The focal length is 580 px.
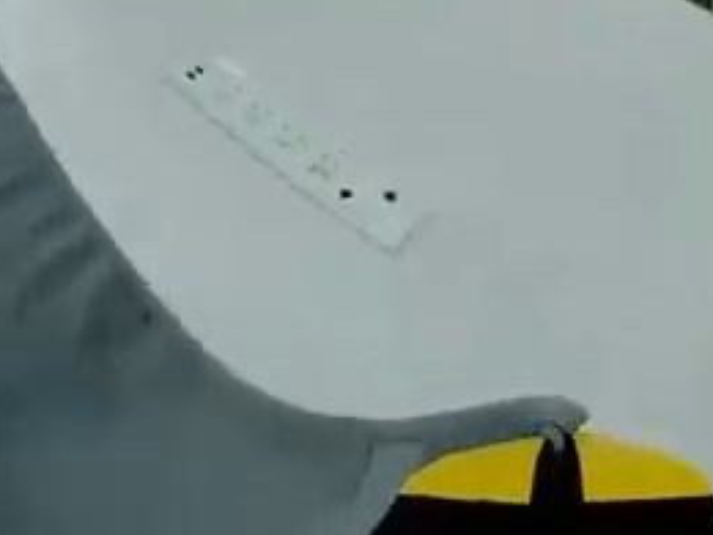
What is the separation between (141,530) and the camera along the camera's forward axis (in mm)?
303

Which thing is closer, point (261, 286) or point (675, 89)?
point (261, 286)

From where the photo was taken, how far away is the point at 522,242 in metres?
0.424

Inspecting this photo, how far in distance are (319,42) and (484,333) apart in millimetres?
332

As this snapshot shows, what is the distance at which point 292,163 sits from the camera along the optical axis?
0.457 meters

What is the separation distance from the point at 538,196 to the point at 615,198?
2.79 inches

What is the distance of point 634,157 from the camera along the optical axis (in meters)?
0.482

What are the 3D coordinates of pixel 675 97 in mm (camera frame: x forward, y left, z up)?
(537, -340, 182)

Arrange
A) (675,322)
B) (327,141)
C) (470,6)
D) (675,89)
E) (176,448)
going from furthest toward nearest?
(470,6)
(675,89)
(327,141)
(675,322)
(176,448)

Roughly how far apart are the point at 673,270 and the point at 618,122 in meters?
0.175

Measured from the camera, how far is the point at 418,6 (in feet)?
1.940

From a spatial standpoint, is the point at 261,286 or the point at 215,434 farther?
the point at 261,286

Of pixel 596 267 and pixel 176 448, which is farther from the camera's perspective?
pixel 596 267

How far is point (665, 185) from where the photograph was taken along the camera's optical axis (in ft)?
1.516

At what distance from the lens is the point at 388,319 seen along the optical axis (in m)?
0.386

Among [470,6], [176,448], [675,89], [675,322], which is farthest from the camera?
[470,6]

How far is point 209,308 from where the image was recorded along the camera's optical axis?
1.259 feet

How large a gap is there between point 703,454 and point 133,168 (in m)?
0.472

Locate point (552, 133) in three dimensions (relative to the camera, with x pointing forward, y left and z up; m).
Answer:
(0.493, -0.176, 0.122)

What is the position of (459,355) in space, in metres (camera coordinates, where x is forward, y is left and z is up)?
(0.373, -0.065, -0.058)

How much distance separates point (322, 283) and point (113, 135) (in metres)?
0.231

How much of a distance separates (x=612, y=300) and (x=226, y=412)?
282 mm

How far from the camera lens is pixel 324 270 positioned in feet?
1.329
